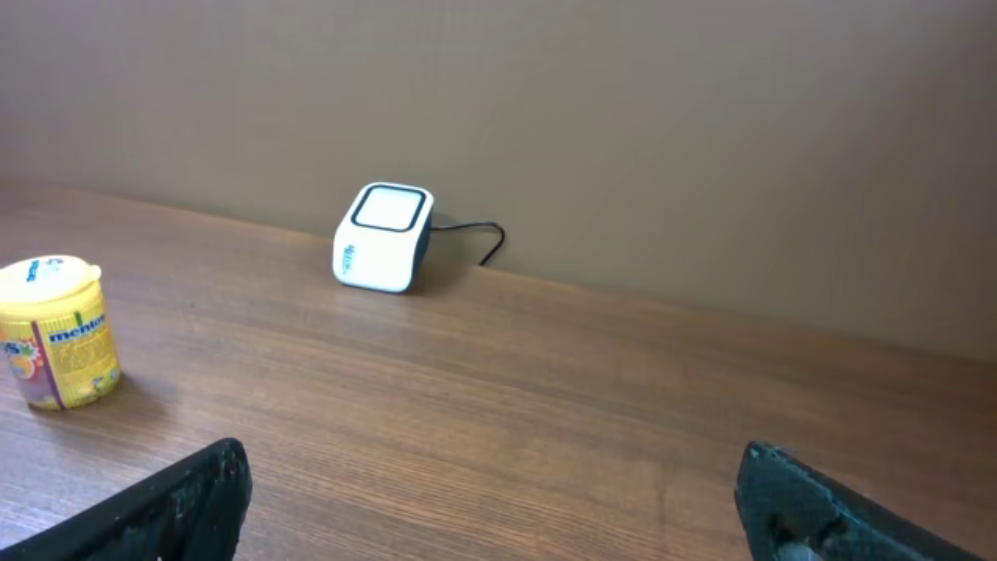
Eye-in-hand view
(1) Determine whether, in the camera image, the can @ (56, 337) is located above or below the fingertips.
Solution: Above.
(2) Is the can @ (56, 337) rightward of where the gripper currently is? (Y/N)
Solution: N.
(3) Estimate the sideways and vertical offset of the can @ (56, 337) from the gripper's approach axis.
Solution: 11.0 inches to the left / 3.8 inches down.
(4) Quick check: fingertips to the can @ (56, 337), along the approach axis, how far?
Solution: 7.9 inches.
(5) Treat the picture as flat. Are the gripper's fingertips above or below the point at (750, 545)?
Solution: Above.
